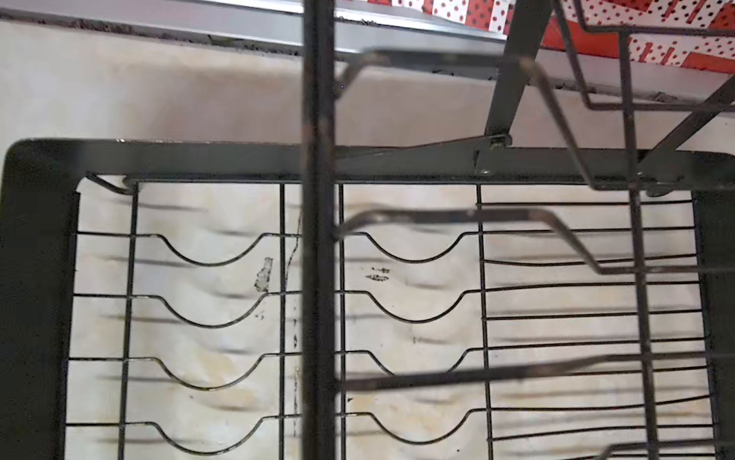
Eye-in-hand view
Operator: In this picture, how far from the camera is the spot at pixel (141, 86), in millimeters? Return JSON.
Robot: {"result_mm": 375}
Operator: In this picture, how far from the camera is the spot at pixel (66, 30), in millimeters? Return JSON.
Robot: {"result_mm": 395}
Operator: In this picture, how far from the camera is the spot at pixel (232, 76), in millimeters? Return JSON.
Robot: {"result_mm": 370}
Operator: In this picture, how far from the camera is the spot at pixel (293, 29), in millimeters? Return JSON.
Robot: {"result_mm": 389}
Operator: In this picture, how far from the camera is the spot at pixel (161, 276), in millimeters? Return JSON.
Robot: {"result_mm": 342}
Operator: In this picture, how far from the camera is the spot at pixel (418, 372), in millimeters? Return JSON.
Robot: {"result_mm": 305}
